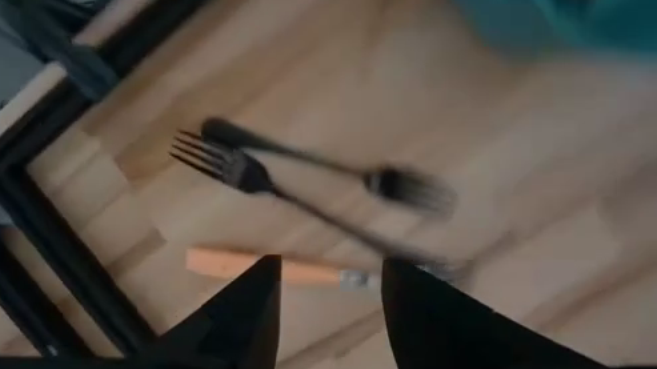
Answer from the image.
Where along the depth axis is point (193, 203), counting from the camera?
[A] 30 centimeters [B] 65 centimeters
A
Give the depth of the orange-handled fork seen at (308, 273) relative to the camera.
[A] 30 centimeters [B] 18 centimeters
A
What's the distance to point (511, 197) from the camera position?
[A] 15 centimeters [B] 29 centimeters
B
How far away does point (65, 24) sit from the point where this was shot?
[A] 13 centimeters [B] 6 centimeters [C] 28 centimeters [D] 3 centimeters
C
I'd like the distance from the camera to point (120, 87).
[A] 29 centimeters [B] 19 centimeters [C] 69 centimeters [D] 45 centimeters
A
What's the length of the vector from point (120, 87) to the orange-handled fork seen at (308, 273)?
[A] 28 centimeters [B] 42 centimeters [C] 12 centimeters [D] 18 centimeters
D
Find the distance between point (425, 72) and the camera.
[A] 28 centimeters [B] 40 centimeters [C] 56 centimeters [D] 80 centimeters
A
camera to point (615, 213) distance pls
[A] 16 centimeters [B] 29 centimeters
B
